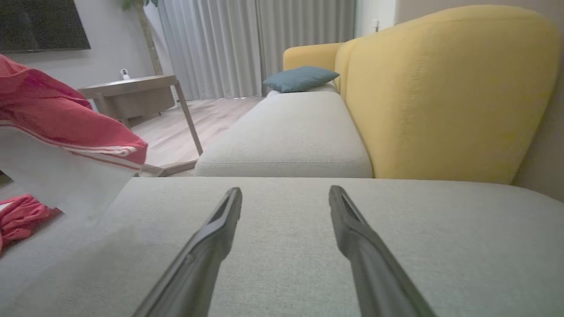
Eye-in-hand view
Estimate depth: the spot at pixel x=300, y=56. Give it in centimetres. 263.8
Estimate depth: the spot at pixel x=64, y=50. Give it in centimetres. 207.1
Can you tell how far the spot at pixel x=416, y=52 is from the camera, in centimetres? 44.5
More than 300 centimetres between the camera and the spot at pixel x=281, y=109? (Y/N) N.
